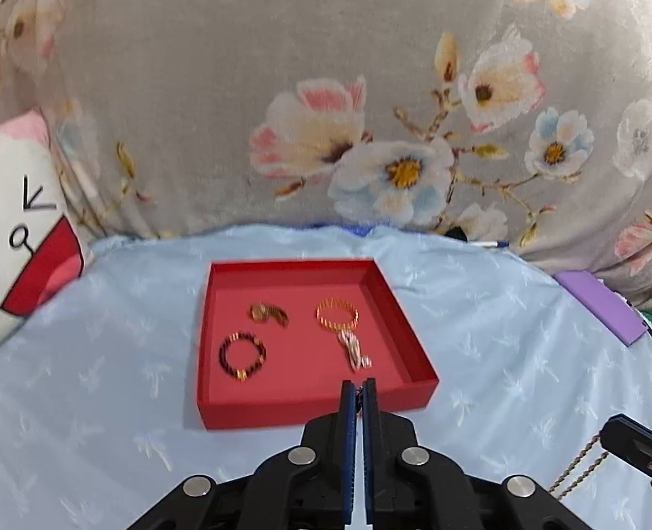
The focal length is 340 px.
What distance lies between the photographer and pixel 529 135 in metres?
0.509

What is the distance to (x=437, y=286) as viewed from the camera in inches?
20.76

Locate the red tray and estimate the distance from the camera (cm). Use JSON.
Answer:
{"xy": [303, 411], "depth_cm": 29.7}

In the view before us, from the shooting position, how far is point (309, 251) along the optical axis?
55.2 cm

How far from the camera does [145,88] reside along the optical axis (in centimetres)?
41.2

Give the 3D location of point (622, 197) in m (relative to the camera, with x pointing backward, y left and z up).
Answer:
(-0.529, -0.646, 0.173)

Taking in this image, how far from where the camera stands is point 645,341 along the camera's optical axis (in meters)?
0.483

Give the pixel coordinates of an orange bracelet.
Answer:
(337, 317)

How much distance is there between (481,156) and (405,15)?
0.288m

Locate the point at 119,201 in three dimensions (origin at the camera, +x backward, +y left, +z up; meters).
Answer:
(-0.526, 0.374, 0.123)

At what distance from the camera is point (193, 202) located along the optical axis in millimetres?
559

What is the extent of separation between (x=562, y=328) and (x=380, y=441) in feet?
1.914

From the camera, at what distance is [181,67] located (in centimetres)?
40.2

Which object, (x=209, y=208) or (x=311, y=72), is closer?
(x=311, y=72)

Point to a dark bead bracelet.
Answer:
[243,356]

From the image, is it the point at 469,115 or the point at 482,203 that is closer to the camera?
the point at 469,115

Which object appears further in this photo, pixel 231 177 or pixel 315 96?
pixel 231 177

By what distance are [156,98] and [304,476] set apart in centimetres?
53.4

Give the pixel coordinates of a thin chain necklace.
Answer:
(577, 470)

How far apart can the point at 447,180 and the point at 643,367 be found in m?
0.538

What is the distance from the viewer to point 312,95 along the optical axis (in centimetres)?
46.3
